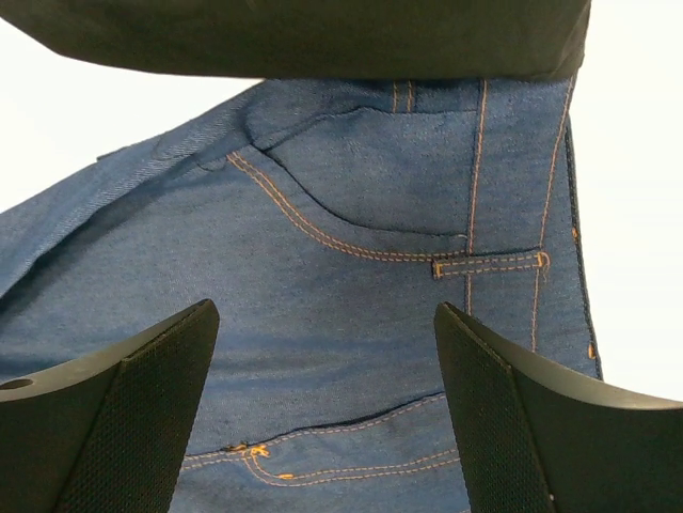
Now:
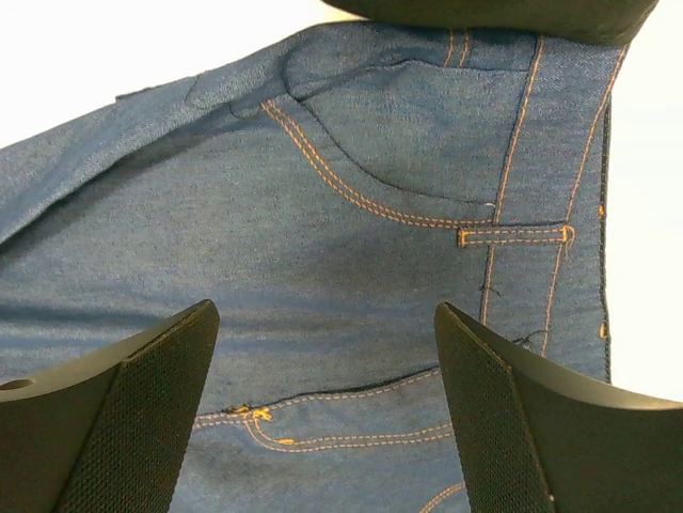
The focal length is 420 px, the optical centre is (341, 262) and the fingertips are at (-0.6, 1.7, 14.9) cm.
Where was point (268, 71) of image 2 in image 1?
[228, 123]
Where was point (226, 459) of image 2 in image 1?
[229, 495]
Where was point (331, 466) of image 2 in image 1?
[333, 498]
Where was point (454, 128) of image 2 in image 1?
[414, 167]
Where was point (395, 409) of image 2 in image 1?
[388, 441]
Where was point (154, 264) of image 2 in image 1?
[146, 314]
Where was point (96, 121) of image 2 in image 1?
[77, 179]
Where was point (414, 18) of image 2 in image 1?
[354, 71]
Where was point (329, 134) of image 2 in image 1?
[297, 181]
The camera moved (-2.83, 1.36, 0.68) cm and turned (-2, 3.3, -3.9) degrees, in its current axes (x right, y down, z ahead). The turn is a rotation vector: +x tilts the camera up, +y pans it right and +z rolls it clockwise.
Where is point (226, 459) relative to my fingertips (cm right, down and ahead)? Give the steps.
Same point in image 1: (229, 495)
Lens distortion: small
With the camera's turn undone = (229, 495) rotated by (2, -3.3, 3.9) degrees = (190, 471)
Parallax in x = 190 - 226 = -36 px
Pixels from centre = 190 - 341 = -151 px
Depth = (focal length × move right - pixels from centre × move ahead) / parallax = (420 × (-2.83) - (-151) × 0.68) / (-36) = (-1188.6 - (-102.68)) / (-36) = -1085.92 / (-36) = 30.2 cm
Right of the camera = (x - centre x) × depth / focal length = (226 - 341) × 30.2 / 420 = -8.3 cm
Down from the camera = (y - centre y) × depth / focal length = (459 - 262) × 30.2 / 420 = 14.2 cm
From the fingertips = (right, down, depth) - fingertips = (-8.3, 14.2, 30.2) - (-0.6, 1.7, 14.9) = (-7.7, 12.5, 15.3) cm
Between the fingers? no
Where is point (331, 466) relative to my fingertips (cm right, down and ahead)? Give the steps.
Same point in image 1: (333, 498)
Lens distortion: small
With the camera's turn undone = (333, 498) rotated by (2, -3.3, 3.9) degrees = (294, 478)
Parallax in x = 294 - 331 = -37 px
Pixels from centre = 294 - 341 = -47 px
Depth = (focal length × move right - pixels from centre × move ahead) / parallax = (420 × (-2.83) - (-47) × 0.68) / (-37) = (-1188.6 - (-31.96)) / (-37) = -1156.64 / (-37) = 31.3 cm
Right of the camera ≈ -0.8 cm
Down from the camera ≈ 15.4 cm
From the fingertips = (right, down, depth) - fingertips = (-0.8, 15.4, 31.3) - (-0.6, 1.7, 14.9) = (-0.2, 13.7, 16.4) cm
Between the fingers? no
